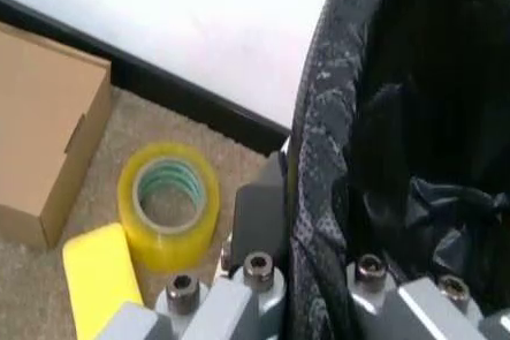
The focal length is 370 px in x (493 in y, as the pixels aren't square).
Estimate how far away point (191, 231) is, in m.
0.441
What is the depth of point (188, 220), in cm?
47.8
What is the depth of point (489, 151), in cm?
16.7
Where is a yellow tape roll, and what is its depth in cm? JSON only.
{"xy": [162, 248], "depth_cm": 42.5}
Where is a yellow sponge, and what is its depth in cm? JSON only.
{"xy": [98, 269], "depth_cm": 39.8}
